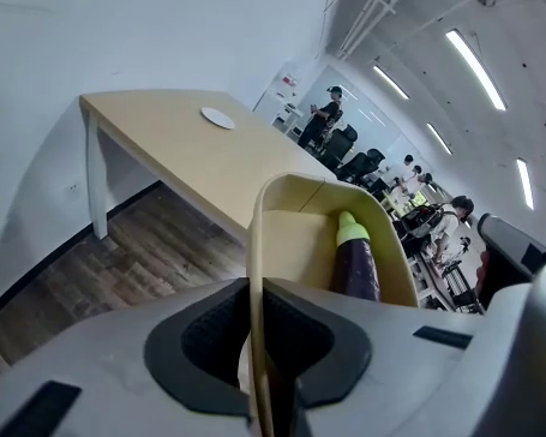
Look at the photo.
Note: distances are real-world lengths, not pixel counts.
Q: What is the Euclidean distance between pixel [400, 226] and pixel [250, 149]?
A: 75.7 in.
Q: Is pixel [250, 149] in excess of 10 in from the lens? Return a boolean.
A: True
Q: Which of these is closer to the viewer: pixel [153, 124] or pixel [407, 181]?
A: Pixel [153, 124].
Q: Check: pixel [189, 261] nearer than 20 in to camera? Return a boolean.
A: False
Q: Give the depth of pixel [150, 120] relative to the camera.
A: 14.7 in.
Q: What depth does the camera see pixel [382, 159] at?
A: 94.7 in.
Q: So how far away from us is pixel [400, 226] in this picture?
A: 72.0 in.
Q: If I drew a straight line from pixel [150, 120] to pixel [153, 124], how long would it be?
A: 0.8 in.
